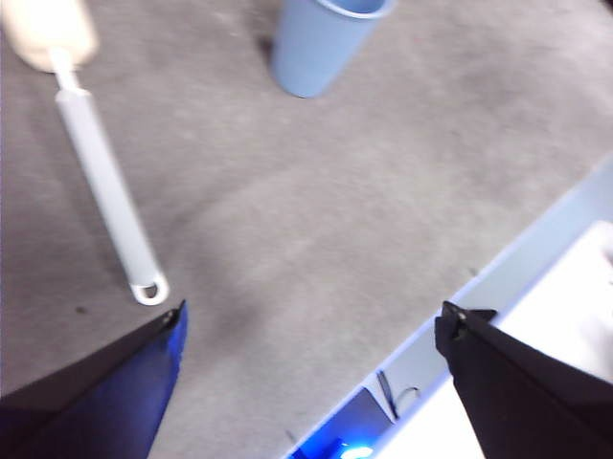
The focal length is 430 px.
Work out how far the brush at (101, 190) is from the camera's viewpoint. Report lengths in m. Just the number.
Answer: 0.296
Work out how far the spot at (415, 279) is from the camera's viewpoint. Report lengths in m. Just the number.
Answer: 0.373
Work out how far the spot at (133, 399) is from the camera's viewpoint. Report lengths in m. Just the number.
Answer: 0.099
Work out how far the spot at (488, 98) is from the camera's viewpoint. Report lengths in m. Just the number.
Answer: 0.515
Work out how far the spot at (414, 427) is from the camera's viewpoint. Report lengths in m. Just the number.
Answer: 0.327
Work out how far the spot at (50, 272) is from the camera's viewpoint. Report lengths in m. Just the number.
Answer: 0.277
